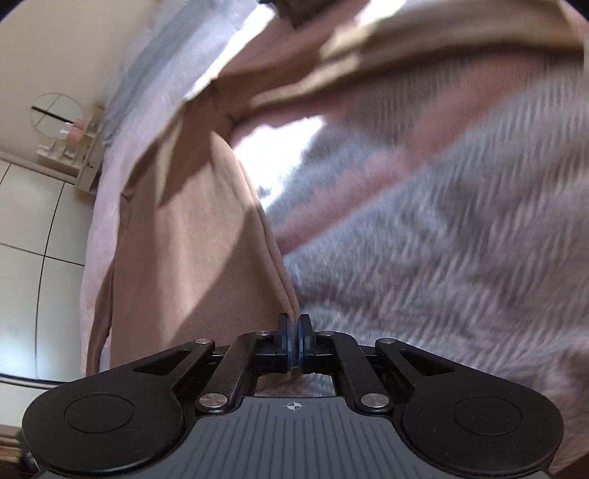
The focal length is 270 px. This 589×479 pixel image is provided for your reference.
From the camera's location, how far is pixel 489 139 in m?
0.124

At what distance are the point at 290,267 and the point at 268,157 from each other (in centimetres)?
12.3

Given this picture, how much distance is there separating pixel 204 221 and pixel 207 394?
0.243m

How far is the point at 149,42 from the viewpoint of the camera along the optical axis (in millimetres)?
894

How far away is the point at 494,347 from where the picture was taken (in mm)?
98

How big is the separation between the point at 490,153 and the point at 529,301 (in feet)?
0.285

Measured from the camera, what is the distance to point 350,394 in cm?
6.2

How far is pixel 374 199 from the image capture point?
176mm

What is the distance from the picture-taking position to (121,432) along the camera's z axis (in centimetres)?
4.0

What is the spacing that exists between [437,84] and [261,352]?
209 millimetres

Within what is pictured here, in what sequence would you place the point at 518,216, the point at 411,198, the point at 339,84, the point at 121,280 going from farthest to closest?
1. the point at 121,280
2. the point at 339,84
3. the point at 411,198
4. the point at 518,216

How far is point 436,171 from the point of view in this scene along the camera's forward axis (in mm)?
150

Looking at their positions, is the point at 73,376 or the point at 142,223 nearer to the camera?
the point at 142,223

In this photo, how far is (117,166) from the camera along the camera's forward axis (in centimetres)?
78.3

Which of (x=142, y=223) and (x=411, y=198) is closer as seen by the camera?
(x=411, y=198)

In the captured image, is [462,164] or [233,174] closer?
[462,164]

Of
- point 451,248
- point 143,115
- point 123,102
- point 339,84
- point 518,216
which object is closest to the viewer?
point 518,216

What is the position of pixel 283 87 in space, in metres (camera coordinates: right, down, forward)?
(-0.015, -0.191, 0.267)

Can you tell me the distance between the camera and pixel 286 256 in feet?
0.662

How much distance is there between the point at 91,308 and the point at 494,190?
934mm

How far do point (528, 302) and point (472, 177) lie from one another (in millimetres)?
76

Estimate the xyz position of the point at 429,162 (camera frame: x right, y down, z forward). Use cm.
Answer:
(8.6, -6.2, 15.6)

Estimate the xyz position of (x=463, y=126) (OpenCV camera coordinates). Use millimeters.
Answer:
(109, -86, 140)
